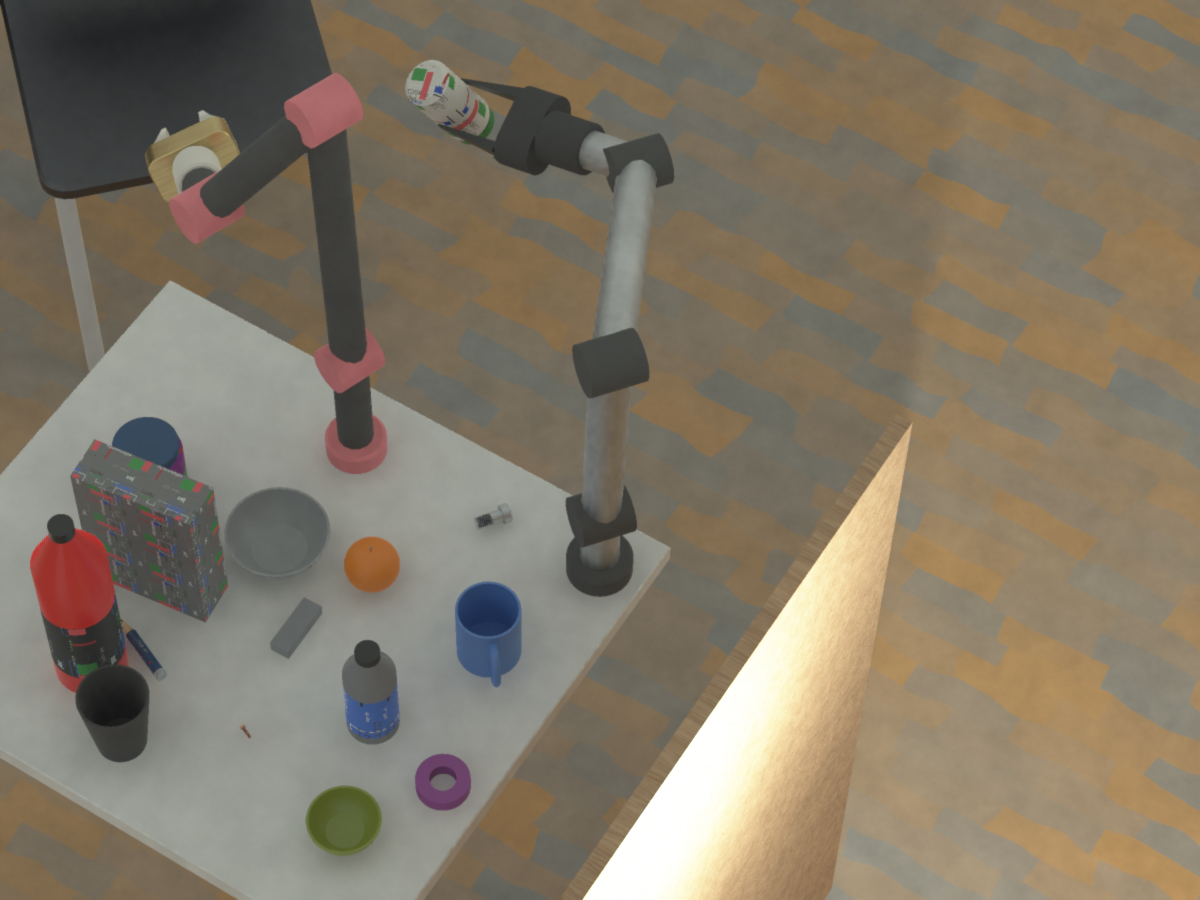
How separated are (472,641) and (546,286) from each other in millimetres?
1302

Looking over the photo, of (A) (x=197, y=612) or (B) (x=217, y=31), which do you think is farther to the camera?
(B) (x=217, y=31)

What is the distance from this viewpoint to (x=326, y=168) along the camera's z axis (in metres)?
3.586

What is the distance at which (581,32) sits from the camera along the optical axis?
533.6 centimetres

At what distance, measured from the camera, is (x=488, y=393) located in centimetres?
493.7

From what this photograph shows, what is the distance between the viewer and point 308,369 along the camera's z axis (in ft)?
13.610

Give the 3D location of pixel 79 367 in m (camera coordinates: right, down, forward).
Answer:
(-0.791, -0.125, 4.951)

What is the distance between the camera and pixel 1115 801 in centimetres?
457.2

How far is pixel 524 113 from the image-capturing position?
393.2 cm

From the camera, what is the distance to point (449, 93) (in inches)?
155.93

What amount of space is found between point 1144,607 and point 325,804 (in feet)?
4.857

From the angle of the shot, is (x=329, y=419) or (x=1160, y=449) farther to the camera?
(x=1160, y=449)

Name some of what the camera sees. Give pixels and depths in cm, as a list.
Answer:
- bottle (370, 694): 375.4 cm

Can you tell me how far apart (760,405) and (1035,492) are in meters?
0.434

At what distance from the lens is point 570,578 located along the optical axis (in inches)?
156.22

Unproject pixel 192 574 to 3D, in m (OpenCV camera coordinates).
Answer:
(-0.482, 0.147, 3.852)

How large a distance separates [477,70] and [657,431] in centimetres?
75.8

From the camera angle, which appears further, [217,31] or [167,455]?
[217,31]
